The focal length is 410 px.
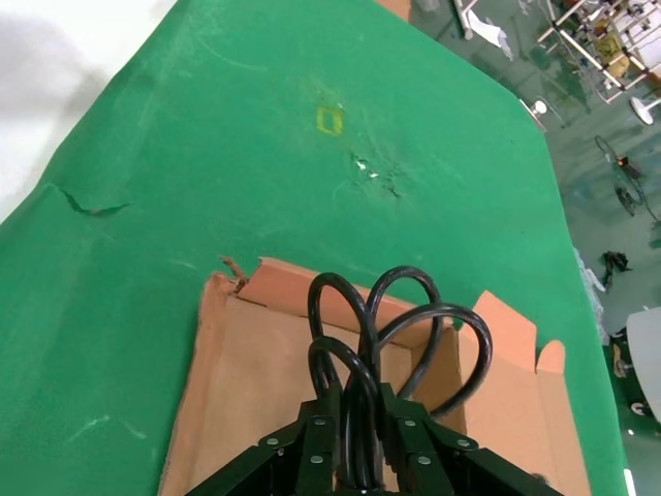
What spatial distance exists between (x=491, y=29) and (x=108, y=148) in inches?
142.43

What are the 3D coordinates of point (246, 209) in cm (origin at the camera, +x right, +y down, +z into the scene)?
(-7.4, -3.5, 34.8)

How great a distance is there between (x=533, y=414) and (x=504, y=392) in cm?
5.9

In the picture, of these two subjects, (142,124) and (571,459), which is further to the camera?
(571,459)

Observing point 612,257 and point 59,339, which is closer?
point 59,339

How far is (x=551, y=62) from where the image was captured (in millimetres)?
3575

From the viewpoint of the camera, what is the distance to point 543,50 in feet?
11.84

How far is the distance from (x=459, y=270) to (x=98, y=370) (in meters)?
0.36

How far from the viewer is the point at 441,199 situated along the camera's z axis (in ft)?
1.64

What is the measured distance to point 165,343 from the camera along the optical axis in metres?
0.27

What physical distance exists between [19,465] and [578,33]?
16.221ft

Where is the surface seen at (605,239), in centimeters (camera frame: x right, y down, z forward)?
(177.1, -7.3, 260.0)

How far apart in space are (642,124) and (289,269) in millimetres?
5343

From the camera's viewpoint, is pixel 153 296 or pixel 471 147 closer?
pixel 153 296

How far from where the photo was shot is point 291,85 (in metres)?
0.44

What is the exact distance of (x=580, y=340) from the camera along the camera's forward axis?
0.52m

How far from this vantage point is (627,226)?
2.86 meters

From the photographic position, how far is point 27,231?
24.2 cm

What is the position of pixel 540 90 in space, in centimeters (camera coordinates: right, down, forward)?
(164.1, -126.3, 316.4)

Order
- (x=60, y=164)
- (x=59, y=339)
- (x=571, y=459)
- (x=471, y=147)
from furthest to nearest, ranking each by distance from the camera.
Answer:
(x=471, y=147) > (x=571, y=459) > (x=60, y=164) > (x=59, y=339)

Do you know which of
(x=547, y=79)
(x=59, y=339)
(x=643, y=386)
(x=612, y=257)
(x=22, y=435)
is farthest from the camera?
(x=547, y=79)

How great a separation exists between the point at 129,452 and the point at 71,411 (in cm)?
4.0

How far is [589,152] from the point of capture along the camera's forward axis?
122.91 inches
